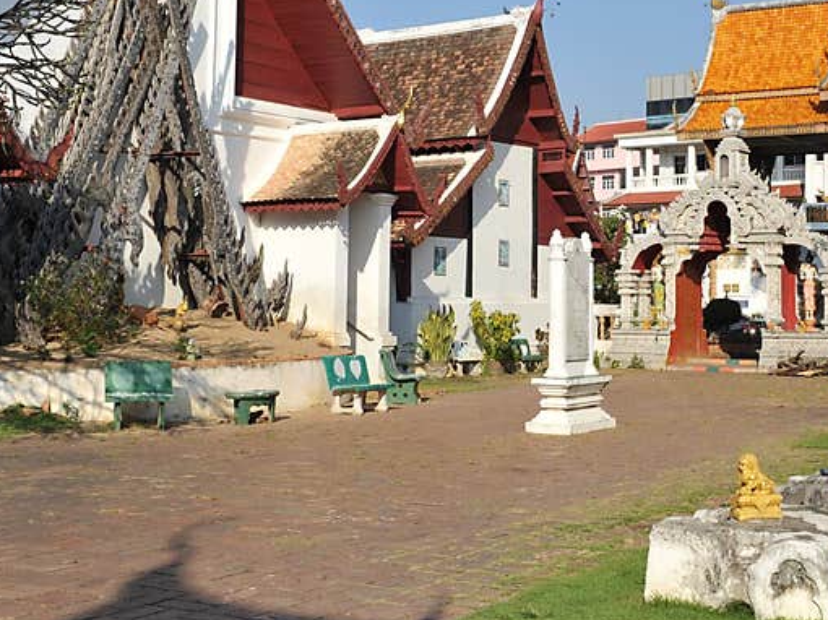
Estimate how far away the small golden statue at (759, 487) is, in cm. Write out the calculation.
Edges: (750, 452), (750, 520)
Actual size ≈ 33.7 cm
Apparent size = 520 - 452 = 68 px
Focal length ≈ 1250 px
Distance from the camera = focal length × actual size / apparent size = 1250 × 33.7 / 68 = 619.5 cm
